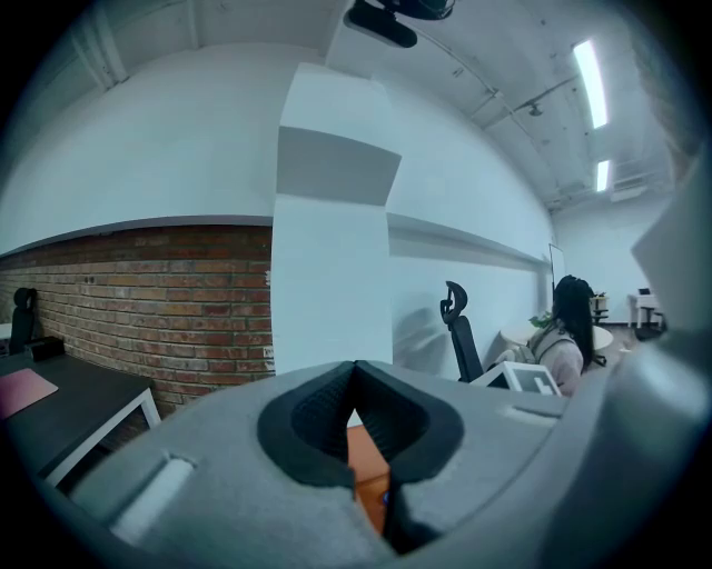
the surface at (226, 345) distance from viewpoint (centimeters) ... 57
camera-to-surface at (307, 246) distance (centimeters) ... 53
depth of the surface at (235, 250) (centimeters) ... 60
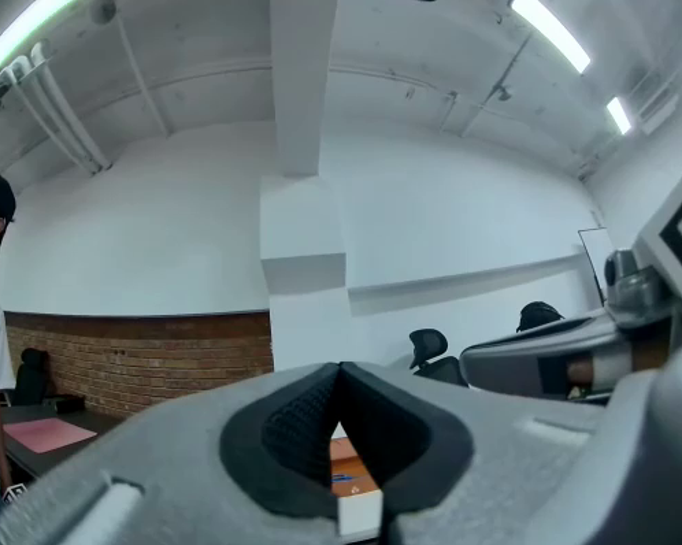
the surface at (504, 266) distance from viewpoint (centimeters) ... 141
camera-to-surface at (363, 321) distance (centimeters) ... 126
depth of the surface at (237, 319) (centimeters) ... 115
